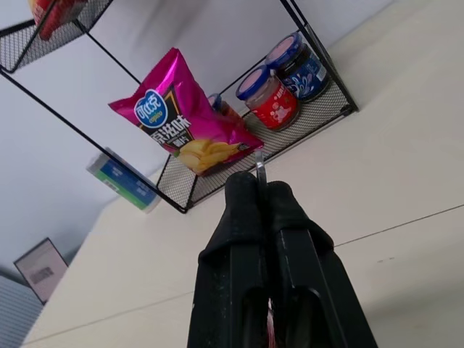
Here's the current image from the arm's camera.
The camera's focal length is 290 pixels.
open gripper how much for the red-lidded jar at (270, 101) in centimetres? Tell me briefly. My estimate is 5.4 centimetres.
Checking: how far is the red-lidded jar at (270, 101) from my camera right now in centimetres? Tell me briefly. Approximately 38.5 centimetres.
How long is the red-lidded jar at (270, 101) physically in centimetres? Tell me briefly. Estimated 9.0 centimetres.
